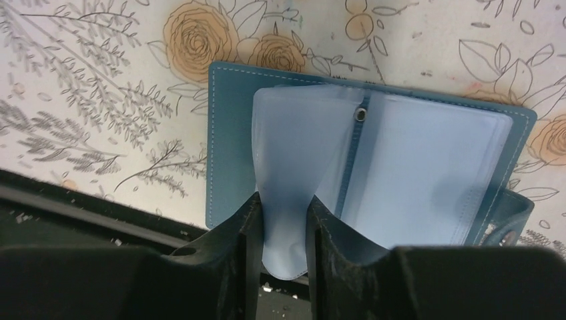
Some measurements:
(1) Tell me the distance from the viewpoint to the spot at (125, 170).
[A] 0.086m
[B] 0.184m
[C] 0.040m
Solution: B
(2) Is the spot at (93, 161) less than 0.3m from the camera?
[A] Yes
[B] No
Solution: A
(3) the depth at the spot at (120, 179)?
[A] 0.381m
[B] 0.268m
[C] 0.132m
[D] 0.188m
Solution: D
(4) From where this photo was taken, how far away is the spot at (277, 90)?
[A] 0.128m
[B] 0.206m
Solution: A
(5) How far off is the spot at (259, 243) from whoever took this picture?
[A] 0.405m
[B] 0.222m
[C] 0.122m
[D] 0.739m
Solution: C
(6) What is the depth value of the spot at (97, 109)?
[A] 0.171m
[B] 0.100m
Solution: A
